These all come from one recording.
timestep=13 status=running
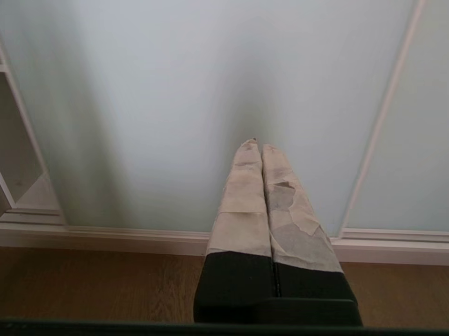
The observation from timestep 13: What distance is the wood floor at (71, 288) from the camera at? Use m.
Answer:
0.829 meters
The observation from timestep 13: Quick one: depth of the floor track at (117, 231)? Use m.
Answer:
0.904 meters
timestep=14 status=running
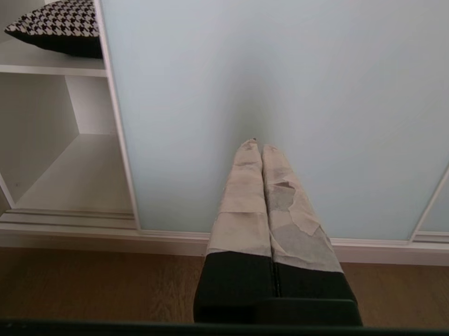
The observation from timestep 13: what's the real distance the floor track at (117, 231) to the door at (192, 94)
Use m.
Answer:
0.501 meters
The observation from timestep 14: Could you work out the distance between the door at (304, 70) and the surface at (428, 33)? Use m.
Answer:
0.234 meters
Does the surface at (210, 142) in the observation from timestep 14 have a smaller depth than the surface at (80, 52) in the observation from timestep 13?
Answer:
Nope
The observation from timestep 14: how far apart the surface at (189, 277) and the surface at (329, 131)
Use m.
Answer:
0.560 meters
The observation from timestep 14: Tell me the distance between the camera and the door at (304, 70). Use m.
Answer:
0.608 meters
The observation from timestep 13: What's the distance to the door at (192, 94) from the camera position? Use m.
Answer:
0.651 meters
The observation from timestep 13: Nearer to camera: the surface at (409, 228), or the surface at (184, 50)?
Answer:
The surface at (184, 50)
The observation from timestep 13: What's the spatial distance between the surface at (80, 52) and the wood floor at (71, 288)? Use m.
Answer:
0.621 meters
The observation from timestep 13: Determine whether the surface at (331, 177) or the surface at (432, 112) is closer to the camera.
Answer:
The surface at (432, 112)
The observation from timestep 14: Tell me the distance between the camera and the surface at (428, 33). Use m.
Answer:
0.554 meters
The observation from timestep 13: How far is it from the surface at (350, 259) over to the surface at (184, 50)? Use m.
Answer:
0.744 meters
